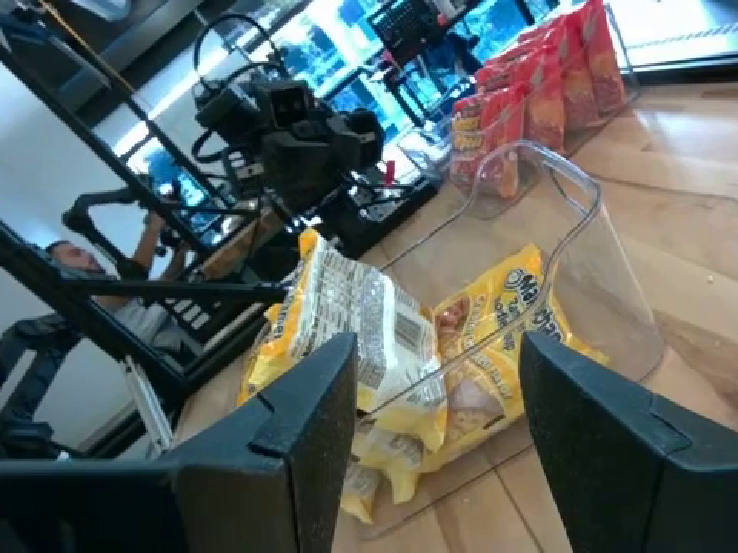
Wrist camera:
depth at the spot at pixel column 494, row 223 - 53 cm
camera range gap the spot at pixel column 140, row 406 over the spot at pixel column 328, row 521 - 63 cm
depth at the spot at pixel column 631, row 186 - 41 cm
